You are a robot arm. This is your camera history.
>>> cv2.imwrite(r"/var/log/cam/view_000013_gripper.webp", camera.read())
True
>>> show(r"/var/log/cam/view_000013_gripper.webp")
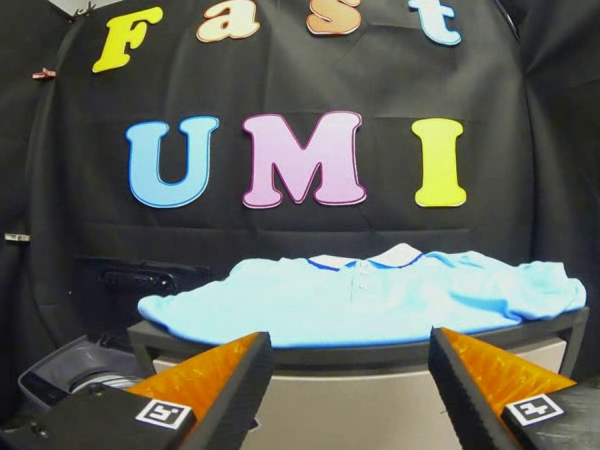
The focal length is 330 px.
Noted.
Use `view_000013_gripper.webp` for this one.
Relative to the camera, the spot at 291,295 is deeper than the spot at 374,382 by four inches.
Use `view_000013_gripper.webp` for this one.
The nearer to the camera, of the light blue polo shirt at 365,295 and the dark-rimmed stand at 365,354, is the dark-rimmed stand.
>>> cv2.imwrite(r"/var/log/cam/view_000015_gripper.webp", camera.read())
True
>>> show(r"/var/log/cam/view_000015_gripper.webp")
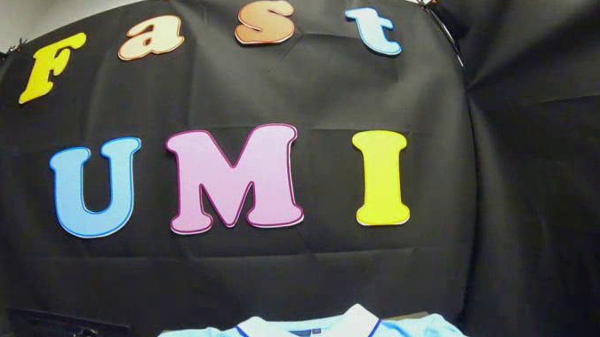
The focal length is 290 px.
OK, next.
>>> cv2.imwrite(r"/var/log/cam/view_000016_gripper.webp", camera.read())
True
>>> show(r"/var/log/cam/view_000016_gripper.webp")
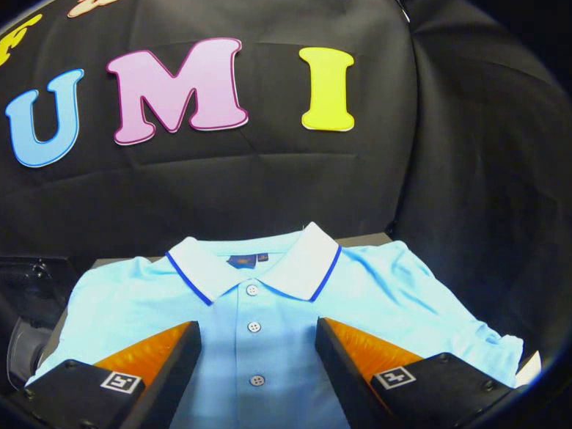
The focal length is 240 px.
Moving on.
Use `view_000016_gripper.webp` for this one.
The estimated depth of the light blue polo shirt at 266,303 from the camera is seven inches.
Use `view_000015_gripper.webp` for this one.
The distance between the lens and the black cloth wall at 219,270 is twenty-seven inches.
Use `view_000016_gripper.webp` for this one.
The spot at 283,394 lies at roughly four inches from the camera.
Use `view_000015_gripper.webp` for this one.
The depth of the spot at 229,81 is thirty-two inches.
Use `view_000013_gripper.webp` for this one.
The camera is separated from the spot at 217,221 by thirty-seven inches.
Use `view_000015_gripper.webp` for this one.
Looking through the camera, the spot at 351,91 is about thirty-four inches away.
